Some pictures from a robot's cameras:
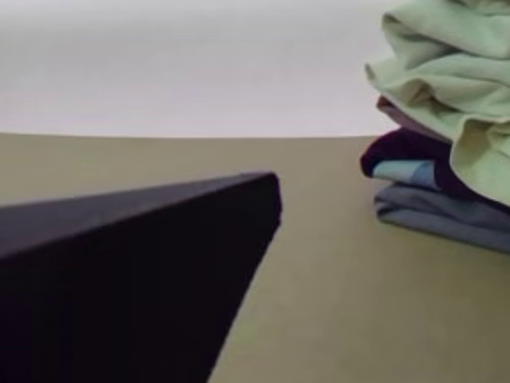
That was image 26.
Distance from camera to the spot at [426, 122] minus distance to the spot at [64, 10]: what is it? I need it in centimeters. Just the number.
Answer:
-34.8
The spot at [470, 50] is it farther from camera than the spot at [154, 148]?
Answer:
no
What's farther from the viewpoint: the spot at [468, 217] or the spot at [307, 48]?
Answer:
spot at [307, 48]
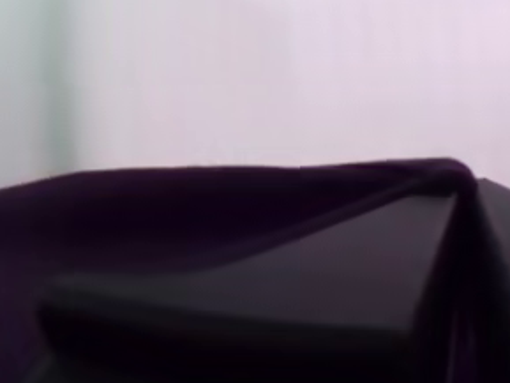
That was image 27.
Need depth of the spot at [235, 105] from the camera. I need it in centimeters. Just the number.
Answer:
79.8
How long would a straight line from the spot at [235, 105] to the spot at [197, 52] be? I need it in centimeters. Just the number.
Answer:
9.6
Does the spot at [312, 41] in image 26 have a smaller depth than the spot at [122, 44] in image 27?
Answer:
yes
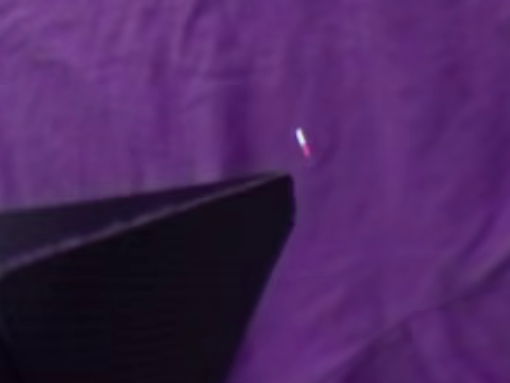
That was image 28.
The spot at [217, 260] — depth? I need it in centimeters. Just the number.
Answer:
9.2
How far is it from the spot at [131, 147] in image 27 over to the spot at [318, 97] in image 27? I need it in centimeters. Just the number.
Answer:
31.8
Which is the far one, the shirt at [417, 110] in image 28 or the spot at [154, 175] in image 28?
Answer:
spot at [154, 175] in image 28
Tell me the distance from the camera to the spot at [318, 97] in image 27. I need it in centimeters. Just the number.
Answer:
73.6
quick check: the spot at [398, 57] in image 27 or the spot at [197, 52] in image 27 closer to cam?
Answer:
spot at [398, 57] in image 27
